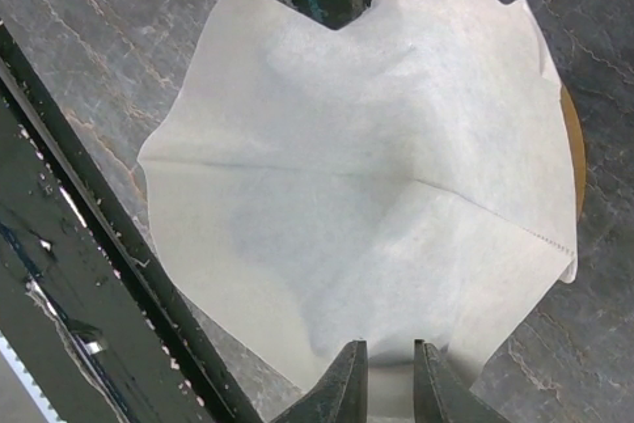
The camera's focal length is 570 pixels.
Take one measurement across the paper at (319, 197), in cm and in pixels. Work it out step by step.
Real size: about 10.1 cm
Endpoints: (150, 209), (572, 181)
Size in the image = sqrt((572 - 150)^2 + (209 - 181)^2) = 423 px
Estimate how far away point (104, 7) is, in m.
0.355
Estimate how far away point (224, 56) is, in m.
0.130
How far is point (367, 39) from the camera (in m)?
0.132
